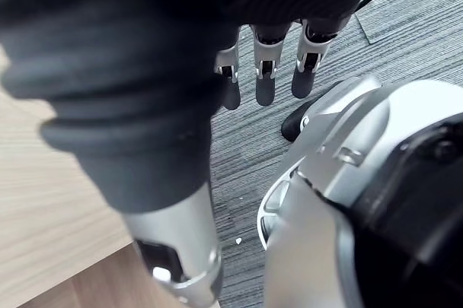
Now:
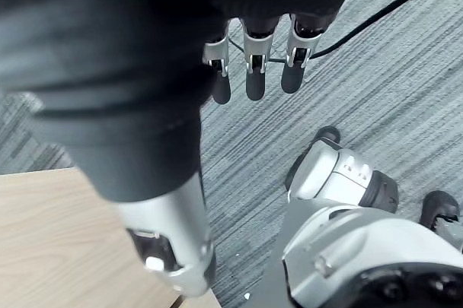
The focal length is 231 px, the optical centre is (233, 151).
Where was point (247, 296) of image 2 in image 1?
[238, 241]
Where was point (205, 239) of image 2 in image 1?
on the gripper
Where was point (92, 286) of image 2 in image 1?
hidden
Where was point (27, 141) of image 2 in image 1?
hidden
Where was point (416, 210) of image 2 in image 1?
hidden
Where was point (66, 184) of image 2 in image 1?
hidden
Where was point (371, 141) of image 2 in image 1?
hidden
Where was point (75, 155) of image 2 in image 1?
on the gripper
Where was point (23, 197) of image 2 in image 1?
hidden
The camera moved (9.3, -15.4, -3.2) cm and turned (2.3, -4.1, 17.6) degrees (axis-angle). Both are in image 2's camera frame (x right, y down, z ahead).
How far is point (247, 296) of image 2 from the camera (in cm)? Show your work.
In image 1: (238, 241)
Lens distortion: small
With the camera's turn undone = (238, 241) rotated by (-2.3, 4.1, -17.6) degrees = (284, 244)
Parallax in y = 244 - 296 = -52 px
Pixels from centre = 244 - 151 = 93 px
Depth = (focal length * move down - pixels from centre * move ahead) / parallax = (231 * (-15.4) - 93 * (-3.2)) / (-52) = (-3557.4 - (-297.6)) / (-52) = -3259.8 / (-52) = 62.7 cm
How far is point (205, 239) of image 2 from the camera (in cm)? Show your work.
In image 1: it moves with the camera, so can't triangulate
Depth by eye: about 7.8 cm
